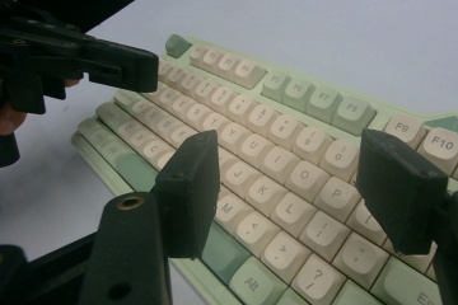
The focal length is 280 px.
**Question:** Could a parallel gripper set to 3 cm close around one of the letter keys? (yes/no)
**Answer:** Yes

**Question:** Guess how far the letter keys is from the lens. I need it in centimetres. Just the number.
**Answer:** 14.6

